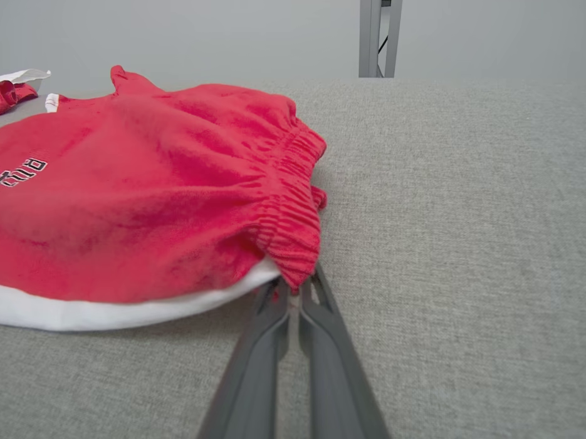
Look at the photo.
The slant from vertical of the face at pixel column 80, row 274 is 59°.
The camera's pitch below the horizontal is 43°.
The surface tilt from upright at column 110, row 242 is 38°.
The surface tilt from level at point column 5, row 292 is 10°.
